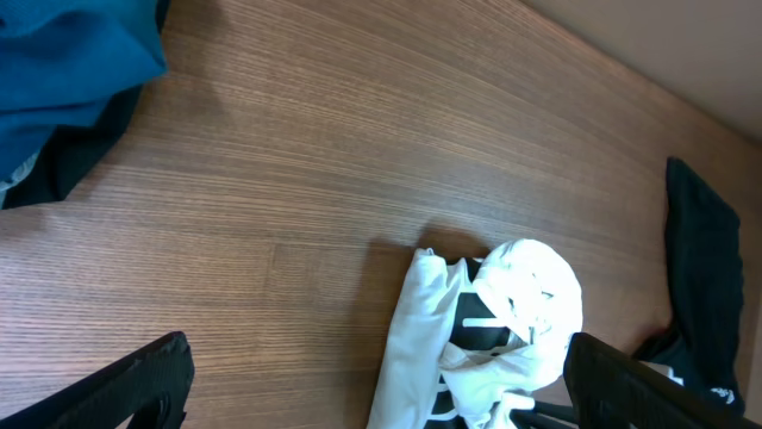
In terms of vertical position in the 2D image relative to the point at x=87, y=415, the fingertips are further up.
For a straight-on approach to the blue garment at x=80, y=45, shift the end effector 123mm left and 66mm up.
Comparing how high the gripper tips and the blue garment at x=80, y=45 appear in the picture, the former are lower.
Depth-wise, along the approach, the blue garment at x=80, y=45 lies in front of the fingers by 100mm.
